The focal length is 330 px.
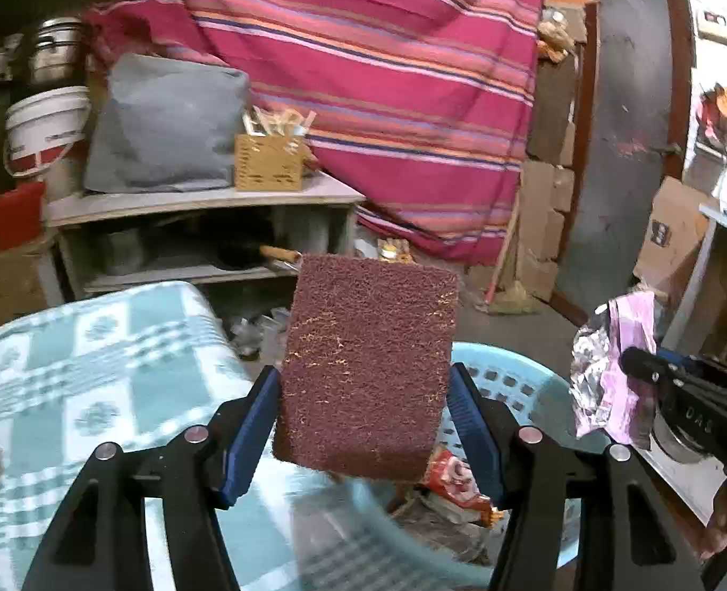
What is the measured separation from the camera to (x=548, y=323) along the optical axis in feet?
4.620

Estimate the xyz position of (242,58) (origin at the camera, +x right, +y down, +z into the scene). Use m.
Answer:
(-0.372, -0.726, 0.762)

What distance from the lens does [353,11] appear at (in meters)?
0.791

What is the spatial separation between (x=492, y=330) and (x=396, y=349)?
4.368ft

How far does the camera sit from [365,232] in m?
1.279

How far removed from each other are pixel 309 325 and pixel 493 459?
76mm

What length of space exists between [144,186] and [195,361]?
62.9 centimetres

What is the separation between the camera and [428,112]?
1.060 metres

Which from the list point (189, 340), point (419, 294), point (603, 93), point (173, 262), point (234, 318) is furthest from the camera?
point (603, 93)

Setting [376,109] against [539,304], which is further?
[539,304]

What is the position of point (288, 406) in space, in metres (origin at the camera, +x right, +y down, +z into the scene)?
(-0.027, 0.040, 0.110)

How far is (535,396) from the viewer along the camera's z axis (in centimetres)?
31.9

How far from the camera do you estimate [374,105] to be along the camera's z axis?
0.979m

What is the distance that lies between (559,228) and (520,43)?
36.44 inches

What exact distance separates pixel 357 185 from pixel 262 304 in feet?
1.708

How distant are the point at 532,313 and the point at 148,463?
1.676m

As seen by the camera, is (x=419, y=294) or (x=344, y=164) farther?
(x=344, y=164)

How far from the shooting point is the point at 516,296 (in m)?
1.464

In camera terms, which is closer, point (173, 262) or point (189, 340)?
point (189, 340)

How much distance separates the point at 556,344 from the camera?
4.144ft

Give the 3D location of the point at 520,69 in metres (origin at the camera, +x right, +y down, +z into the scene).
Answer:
(0.705, -1.010, 1.090)

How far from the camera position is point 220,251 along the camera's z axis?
764 mm

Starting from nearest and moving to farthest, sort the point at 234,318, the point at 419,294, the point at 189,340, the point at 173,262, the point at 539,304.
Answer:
the point at 419,294
the point at 189,340
the point at 173,262
the point at 234,318
the point at 539,304
